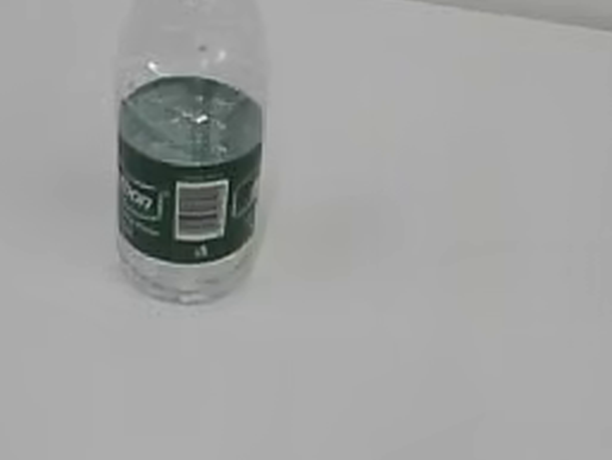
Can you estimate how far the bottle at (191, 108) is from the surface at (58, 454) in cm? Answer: 14.0
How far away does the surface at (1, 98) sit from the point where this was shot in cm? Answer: 60.9
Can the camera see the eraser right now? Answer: nope
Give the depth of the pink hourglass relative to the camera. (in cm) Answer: pink hourglass not found
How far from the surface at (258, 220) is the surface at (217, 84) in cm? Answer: 12.3
